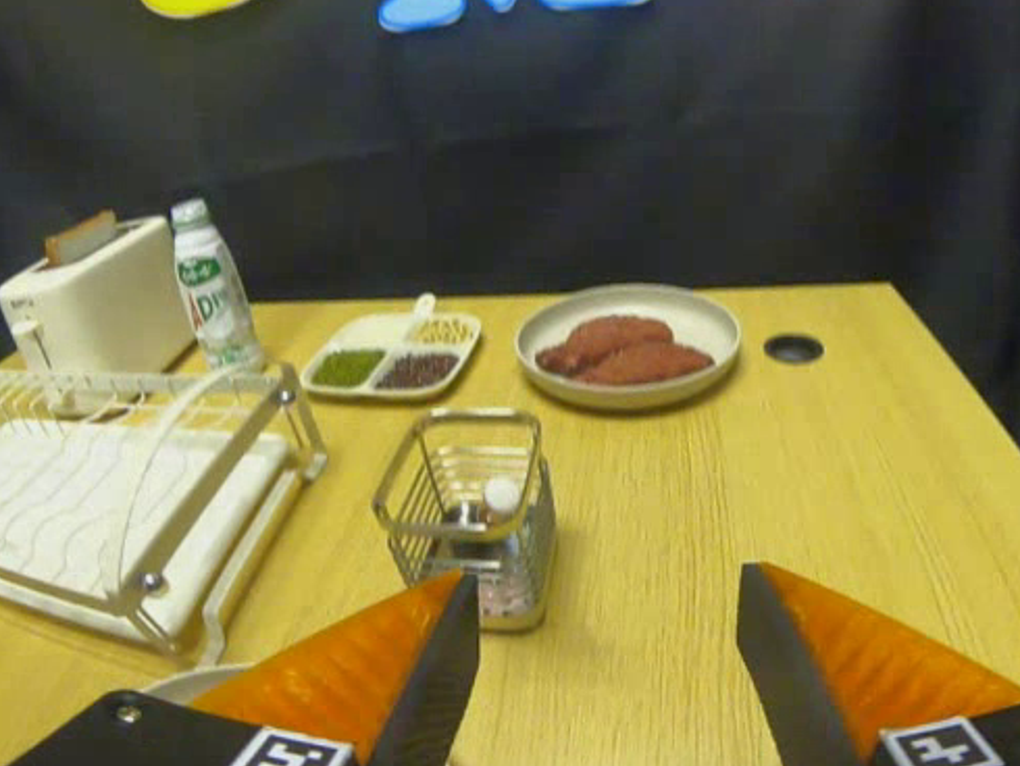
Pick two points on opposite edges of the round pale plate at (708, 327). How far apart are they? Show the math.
Real size ~ 19.8 cm
Edges: (517, 346), (740, 346)
Size in the image = 740 - 517 = 223 px
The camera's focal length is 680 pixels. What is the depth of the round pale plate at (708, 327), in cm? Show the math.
Distance = focal length * real size / size in the image = 680 * 19.8 / 223 = 60.4 cm
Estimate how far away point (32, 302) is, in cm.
44.6
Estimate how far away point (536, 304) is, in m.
0.74
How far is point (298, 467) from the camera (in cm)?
45.3
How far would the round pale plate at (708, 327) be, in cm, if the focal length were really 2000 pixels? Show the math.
Distance = focal length * real size / size in the image = 2000 * 19.8 / 223 = 177.6 cm
